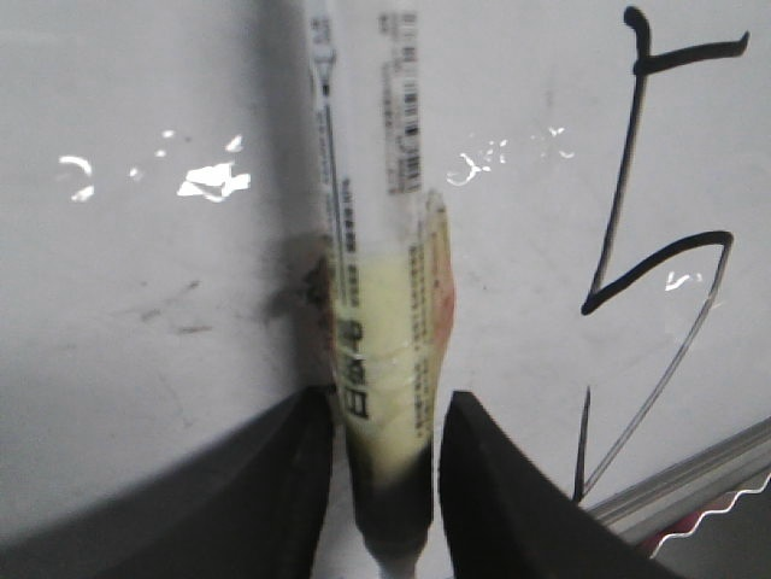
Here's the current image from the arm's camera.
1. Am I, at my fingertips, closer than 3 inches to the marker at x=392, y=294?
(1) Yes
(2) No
(1)
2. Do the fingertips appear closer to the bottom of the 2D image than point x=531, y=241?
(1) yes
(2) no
(1)
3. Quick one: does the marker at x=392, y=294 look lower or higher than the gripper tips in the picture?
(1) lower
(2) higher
(2)
